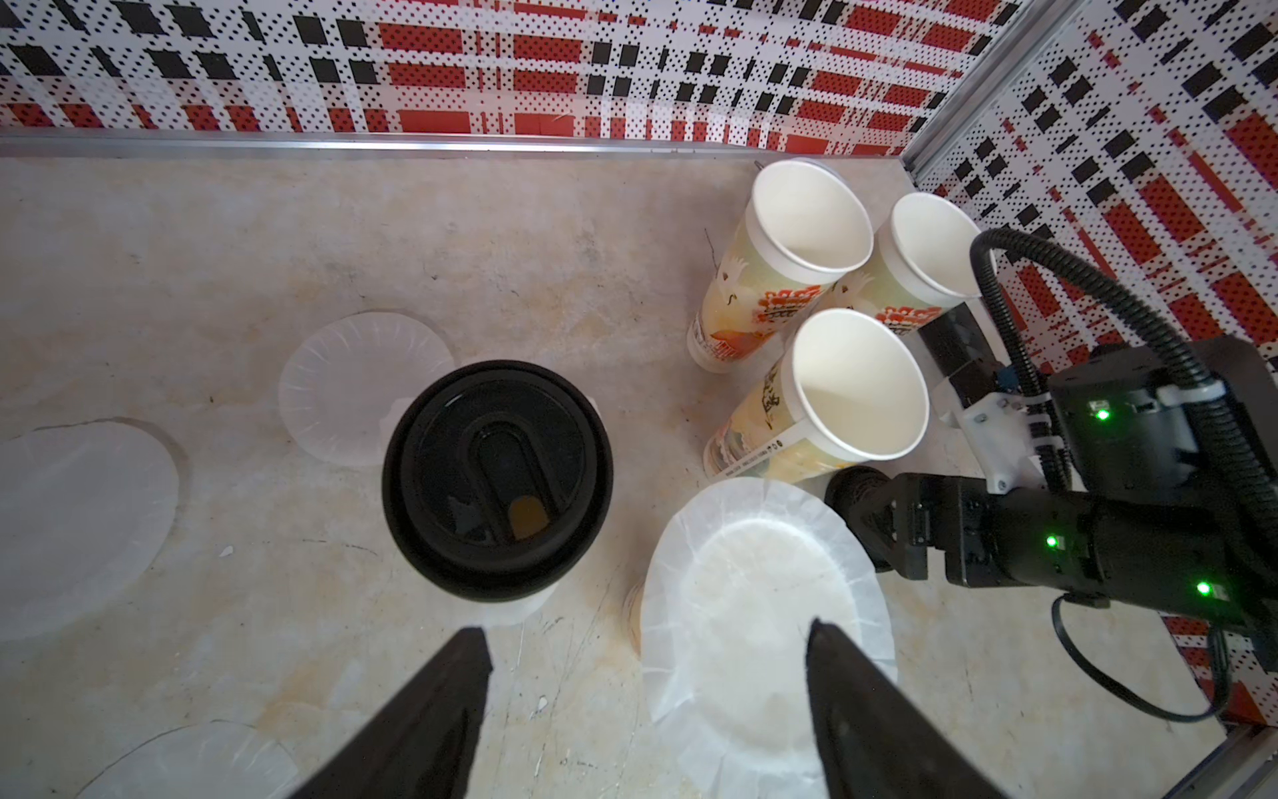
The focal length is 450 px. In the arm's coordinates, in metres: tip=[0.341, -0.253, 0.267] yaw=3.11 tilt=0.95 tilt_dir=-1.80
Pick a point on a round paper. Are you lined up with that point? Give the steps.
Round paper: pixel (754, 601)
Going straight down, the gripper lands at: (549, 635)
Offset right in the image ≈ 0.071 m
Offset up in the image ≈ 0.014 m
Image right, in the arm's axes = (cos(yaw), sin(yaw)) = (cos(3.11), sin(3.11)) = (-1.000, 0.032)
Image up, in the arm's axes = (-sin(yaw), cos(yaw)) = (-0.032, -1.000)
Move = offset right × image right + offset up × image up = 0.071 × (-1.000, 0.032) + 0.014 × (-0.032, -1.000) = (-0.071, -0.012) m
Goal = tip + move = (0.341, -0.253) + (-0.071, -0.012) = (0.270, -0.265) m
Length of the move = √((-0.071)² + (-0.012)²) = 0.072 m
Lined up (within 0.02 m)? 0.072 ≥ 0.02, so no
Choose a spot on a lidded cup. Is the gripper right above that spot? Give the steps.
Lidded cup: pixel (498, 477)
Going straight down, the gripper lands at: (549, 635)
Offset right in the image ≈ -0.039 m
Offset up in the image ≈ 0.052 m
Image right, in the arm's axes = (cos(yaw), sin(yaw)) = (cos(3.11), sin(3.11)) = (-1.000, 0.032)
Image up, in the arm's axes = (-sin(yaw), cos(yaw)) = (-0.032, -1.000)
Move = offset right × image right + offset up × image up = -0.039 × (-1.000, 0.032) + 0.052 × (-0.032, -1.000) = (0.037, -0.053) m
Goal = tip + move = (0.341, -0.253) + (0.037, -0.053) = (0.378, -0.306) m
Length of the move = √(0.037² + (-0.053)²) = 0.065 m
Lined up (within 0.02 m)? 0.065 ≥ 0.02, so no
